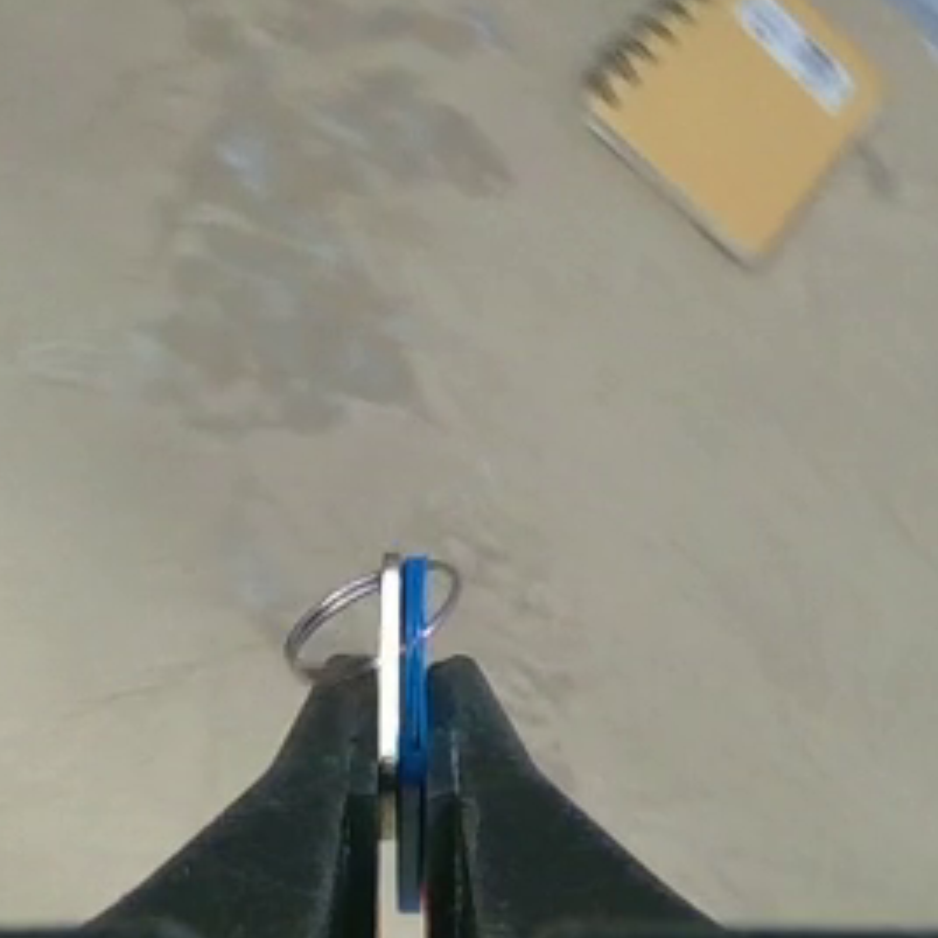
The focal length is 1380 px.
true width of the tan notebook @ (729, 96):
3.3 in
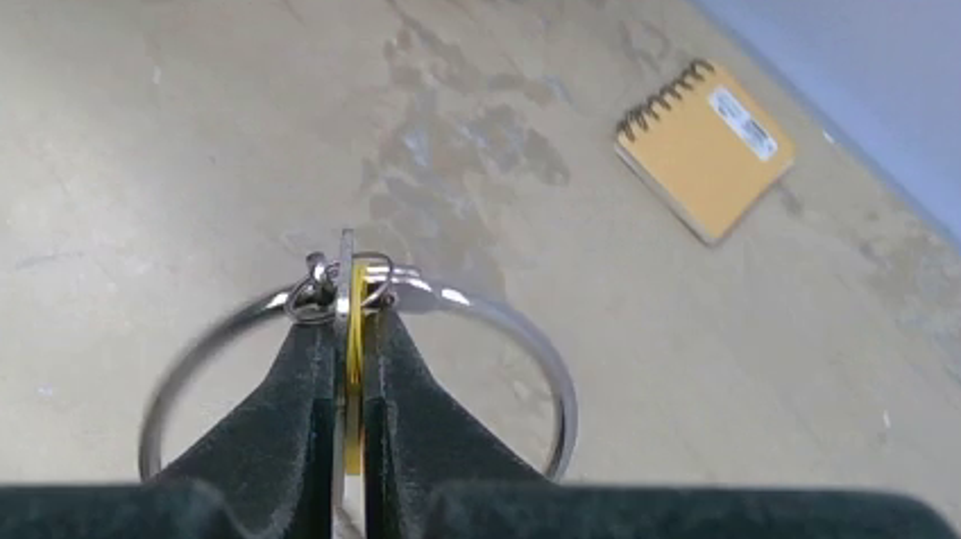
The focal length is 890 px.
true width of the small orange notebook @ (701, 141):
3.4 in
